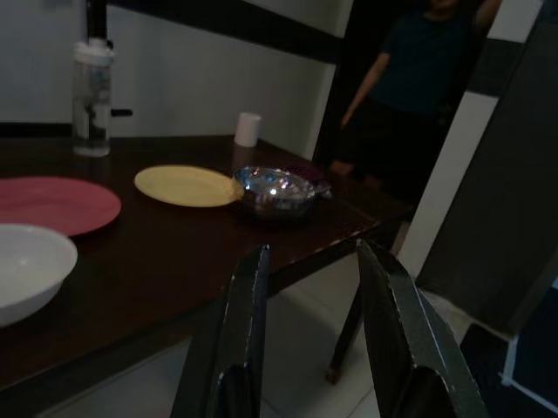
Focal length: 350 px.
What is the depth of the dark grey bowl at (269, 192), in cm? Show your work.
True span ≈ 13.5 cm
Endpoints: (243, 192), (315, 192)
Span in pixels = 315 − 243 = 72 px
Depth = focal length × true span / span in pixels = 350 × 13.5 / 72 = 65.6 cm
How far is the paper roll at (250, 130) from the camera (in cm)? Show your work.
True span ≈ 6.6 cm
Endpoints: (237, 127), (258, 132)
Span in pixels = √((258 − 237)² + (132 − 127)²) = 22 px
Depth = focal length × true span / span in pixels = 350 × 6.6 / 22 = 105.0 cm
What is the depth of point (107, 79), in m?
0.72
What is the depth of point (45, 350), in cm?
31.0
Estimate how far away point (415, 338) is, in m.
0.07
